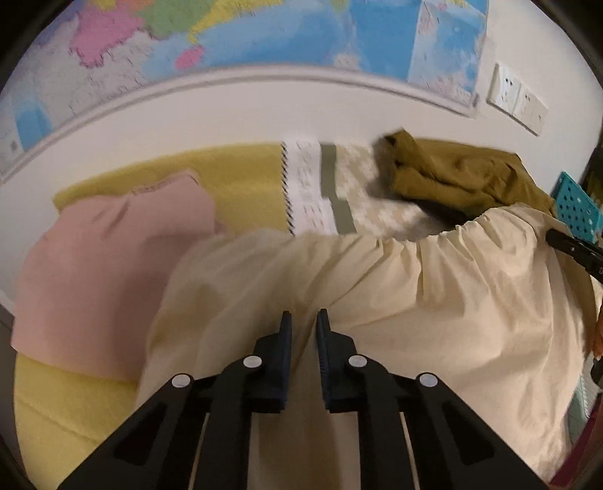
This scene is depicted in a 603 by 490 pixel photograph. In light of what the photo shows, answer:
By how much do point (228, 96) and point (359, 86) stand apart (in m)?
0.160

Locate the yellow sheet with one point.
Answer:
[68, 407]

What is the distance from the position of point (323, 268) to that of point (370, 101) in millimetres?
243

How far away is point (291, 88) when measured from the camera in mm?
221

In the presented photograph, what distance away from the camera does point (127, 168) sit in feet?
0.804

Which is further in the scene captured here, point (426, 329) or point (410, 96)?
point (410, 96)

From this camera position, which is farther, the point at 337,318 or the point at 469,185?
the point at 469,185

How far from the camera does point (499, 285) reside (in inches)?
5.42

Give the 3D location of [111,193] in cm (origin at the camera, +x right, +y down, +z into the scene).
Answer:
(-28.4, -9.6, 24.8)

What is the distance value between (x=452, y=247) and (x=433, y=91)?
0.784 feet

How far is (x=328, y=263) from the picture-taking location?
15.0cm

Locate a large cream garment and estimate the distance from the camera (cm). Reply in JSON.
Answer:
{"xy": [415, 302], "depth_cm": 14.5}

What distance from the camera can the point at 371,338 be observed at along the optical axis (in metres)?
0.125

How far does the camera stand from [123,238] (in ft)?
0.525

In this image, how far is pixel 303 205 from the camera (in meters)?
0.273

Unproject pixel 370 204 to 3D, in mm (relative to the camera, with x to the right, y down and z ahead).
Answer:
(85, -68, 279)

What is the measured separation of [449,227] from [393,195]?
0.293ft

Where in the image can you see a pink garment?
(106, 271)

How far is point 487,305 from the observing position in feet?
0.426
